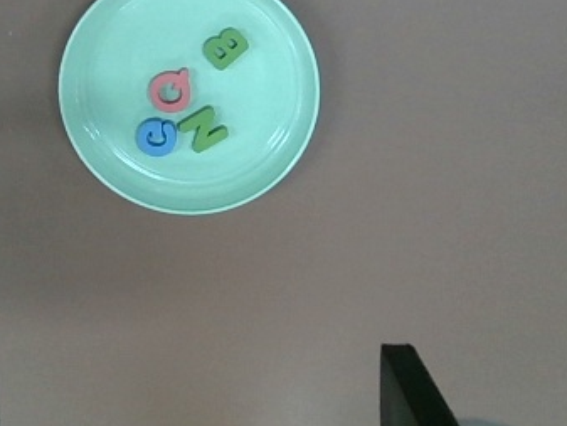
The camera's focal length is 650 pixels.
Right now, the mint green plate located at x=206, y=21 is 36 cm from the gripper tips.
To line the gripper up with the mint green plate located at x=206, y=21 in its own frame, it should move 1 cm left and 10 cm up.
